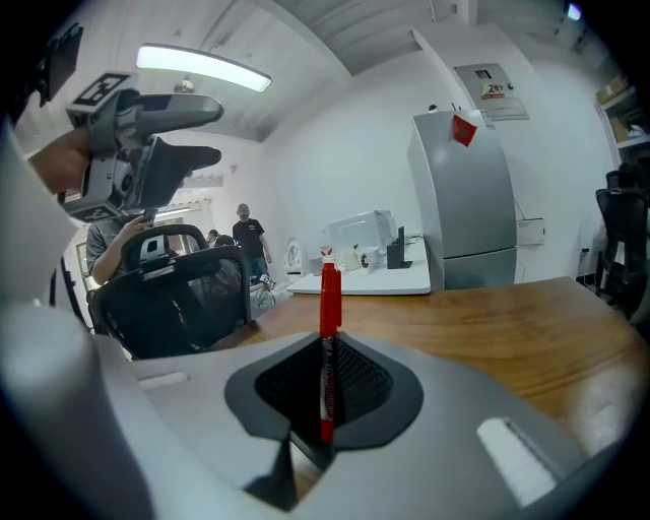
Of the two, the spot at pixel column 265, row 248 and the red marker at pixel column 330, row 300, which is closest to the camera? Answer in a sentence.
Comparing how far the spot at pixel column 265, row 248 and the red marker at pixel column 330, row 300 are from the camera, the nearer is the red marker at pixel column 330, row 300.

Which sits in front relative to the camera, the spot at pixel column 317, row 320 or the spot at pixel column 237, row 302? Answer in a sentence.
In this photo, of the spot at pixel column 317, row 320 and the spot at pixel column 237, row 302, the one closer to the camera is the spot at pixel column 317, row 320.

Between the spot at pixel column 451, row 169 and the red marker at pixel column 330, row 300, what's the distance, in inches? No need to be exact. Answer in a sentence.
The real-world distance between the spot at pixel column 451, row 169 and the red marker at pixel column 330, row 300 is approximately 37 inches.

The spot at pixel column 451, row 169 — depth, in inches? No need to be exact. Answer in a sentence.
Relative to the camera, the spot at pixel column 451, row 169 sits at a depth of 24 inches.

